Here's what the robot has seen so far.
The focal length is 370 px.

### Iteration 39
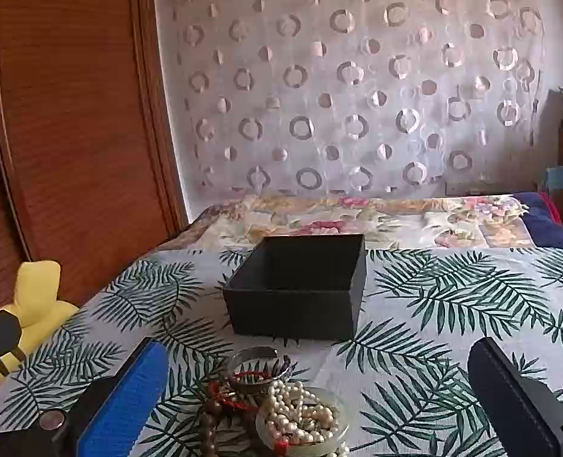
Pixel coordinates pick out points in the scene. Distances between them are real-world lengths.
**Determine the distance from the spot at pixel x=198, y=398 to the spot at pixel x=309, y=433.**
around 117 millimetres

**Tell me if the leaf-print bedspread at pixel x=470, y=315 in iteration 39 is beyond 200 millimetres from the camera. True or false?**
true


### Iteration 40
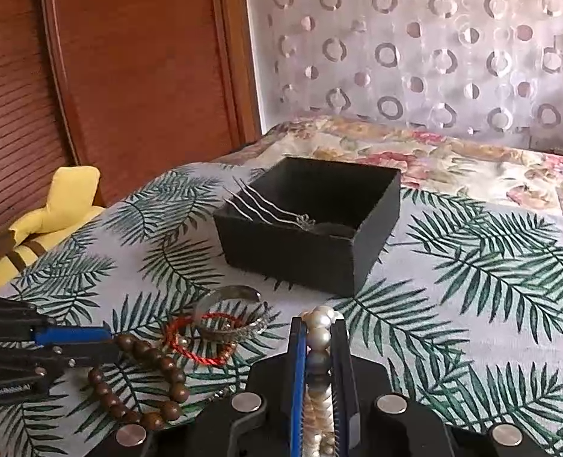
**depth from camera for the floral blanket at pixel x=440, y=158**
around 1183 millimetres

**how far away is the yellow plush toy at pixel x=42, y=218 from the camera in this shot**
around 626 millimetres

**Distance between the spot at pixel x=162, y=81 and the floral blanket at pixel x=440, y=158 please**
around 985 millimetres

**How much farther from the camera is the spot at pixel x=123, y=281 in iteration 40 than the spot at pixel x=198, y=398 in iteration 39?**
48 millimetres

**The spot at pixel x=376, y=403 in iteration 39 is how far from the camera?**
around 262 millimetres

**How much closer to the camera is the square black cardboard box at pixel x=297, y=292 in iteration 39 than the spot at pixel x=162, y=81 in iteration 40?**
798 millimetres

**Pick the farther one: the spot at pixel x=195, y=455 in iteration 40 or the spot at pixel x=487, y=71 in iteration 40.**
the spot at pixel x=487, y=71 in iteration 40

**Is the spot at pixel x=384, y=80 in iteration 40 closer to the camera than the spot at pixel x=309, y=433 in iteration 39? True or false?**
false

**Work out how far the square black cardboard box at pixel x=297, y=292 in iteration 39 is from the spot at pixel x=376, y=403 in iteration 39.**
around 121 millimetres

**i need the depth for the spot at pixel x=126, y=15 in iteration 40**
around 927 millimetres

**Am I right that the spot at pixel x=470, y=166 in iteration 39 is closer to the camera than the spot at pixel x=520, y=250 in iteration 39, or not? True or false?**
false

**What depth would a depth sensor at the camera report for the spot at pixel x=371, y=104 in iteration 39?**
around 2031 millimetres

